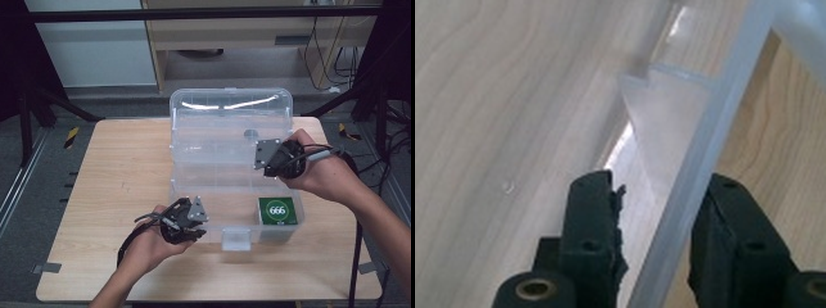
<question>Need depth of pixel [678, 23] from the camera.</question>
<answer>The distance from the camera to pixel [678, 23] is 19.8 centimeters.</answer>
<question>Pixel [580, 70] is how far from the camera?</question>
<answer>The depth of pixel [580, 70] is 19.7 centimeters.</answer>
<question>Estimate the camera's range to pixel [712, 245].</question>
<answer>The camera sees pixel [712, 245] at a depth of 8.8 centimeters.</answer>
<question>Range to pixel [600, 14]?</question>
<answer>Measured from the camera, pixel [600, 14] is 20.4 centimeters away.</answer>
